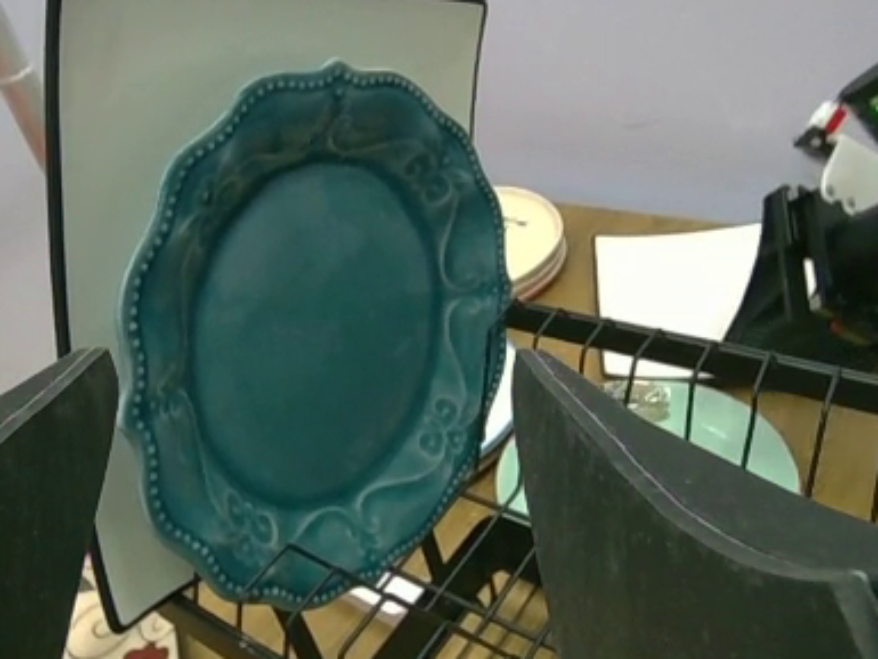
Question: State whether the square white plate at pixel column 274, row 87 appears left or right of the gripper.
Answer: left

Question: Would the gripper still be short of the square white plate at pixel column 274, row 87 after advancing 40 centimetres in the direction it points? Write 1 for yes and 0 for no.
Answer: 0

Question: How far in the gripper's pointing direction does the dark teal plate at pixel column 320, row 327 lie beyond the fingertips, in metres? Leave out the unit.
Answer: 0.117

